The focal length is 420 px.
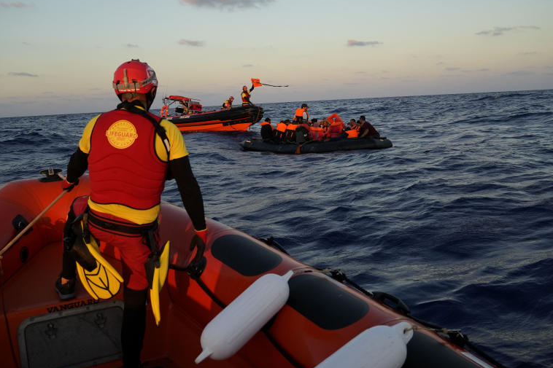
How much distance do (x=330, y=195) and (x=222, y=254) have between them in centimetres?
656

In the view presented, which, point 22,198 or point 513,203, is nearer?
point 22,198

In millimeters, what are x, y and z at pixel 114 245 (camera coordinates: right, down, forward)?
(-930, 351, 2423)

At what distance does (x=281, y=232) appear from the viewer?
690 cm

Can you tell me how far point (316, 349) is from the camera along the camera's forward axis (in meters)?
2.19

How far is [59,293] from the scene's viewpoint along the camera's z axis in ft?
9.56

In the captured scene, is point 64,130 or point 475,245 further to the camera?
point 64,130

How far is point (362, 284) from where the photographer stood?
4875 millimetres

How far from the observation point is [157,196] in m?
2.47

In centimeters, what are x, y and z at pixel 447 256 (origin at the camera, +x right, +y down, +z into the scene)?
(226, 96, 554)

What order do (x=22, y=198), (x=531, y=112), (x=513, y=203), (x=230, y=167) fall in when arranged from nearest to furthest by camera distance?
(x=22, y=198) < (x=513, y=203) < (x=230, y=167) < (x=531, y=112)

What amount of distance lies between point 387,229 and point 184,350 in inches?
173

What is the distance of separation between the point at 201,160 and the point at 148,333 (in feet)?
45.0

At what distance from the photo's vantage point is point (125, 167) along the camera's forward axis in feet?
7.51

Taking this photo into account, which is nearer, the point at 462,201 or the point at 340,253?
the point at 340,253

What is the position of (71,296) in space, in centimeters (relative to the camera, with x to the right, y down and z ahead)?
(-139, 76, 287)

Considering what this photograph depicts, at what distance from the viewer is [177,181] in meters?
2.34

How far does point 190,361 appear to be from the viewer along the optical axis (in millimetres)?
3041

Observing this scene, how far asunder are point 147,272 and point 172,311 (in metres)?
0.98

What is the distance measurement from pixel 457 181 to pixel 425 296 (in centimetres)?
576

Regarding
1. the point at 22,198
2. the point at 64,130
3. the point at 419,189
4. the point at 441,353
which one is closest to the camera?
the point at 441,353

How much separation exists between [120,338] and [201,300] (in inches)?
26.5

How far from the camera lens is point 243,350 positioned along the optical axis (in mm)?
2674
